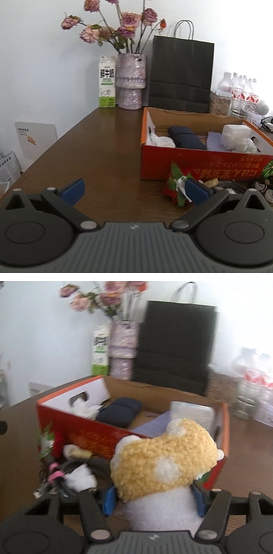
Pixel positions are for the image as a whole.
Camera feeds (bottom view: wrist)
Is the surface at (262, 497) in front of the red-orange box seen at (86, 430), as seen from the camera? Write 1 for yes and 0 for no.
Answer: 1
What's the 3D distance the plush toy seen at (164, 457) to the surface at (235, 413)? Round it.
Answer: About 0.50 m.
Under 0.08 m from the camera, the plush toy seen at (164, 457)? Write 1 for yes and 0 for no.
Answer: 0
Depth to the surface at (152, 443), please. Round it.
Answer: About 0.12 m.
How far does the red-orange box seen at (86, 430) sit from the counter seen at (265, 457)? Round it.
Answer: About 0.37 m.
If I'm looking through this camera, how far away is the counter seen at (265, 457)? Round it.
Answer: About 0.32 m.
